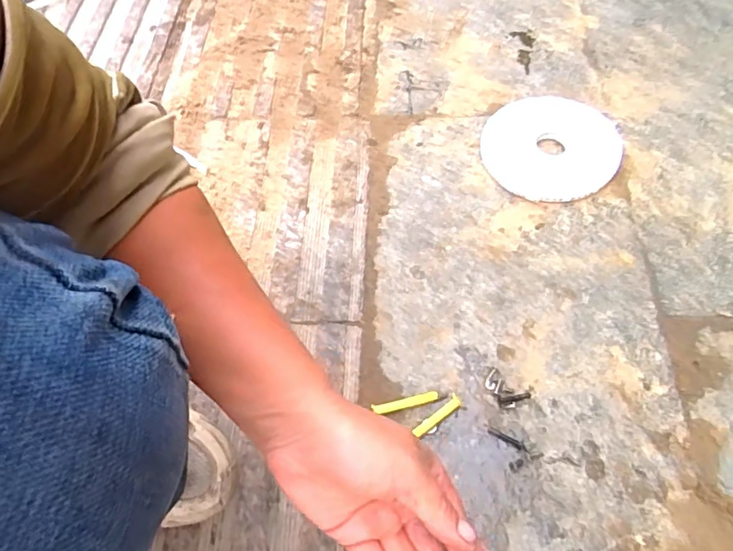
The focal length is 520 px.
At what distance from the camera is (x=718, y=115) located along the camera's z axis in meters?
0.701

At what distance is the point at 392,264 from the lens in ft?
1.969

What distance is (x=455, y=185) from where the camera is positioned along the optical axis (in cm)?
65.4

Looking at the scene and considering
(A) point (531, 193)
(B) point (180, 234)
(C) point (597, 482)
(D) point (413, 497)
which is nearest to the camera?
(D) point (413, 497)

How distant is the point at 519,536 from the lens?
0.456 meters

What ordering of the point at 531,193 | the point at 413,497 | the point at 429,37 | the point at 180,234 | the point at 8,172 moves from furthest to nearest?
the point at 429,37
the point at 531,193
the point at 180,234
the point at 413,497
the point at 8,172

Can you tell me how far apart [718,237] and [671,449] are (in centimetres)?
26.3

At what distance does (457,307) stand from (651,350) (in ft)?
0.657

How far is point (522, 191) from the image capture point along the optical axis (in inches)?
25.21

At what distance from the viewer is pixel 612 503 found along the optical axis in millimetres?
466

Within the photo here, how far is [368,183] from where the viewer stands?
66.0 cm

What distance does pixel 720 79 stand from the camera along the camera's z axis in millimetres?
736

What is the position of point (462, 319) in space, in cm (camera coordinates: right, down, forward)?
(10.2, 4.7, 56.1)

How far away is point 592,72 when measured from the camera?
0.753 m

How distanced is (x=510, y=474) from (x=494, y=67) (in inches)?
22.14

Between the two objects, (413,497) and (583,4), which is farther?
(583,4)

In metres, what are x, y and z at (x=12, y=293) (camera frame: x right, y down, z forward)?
(-0.097, 0.005, 0.144)

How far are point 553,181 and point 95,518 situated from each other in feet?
2.007

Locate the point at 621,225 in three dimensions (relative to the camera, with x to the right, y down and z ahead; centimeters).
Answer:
(30.0, -5.9, 61.5)

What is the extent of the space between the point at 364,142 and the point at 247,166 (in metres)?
0.155

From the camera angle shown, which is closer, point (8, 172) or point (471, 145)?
point (8, 172)

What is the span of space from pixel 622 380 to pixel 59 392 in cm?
51.5

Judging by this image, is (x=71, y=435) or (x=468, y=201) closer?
(x=71, y=435)
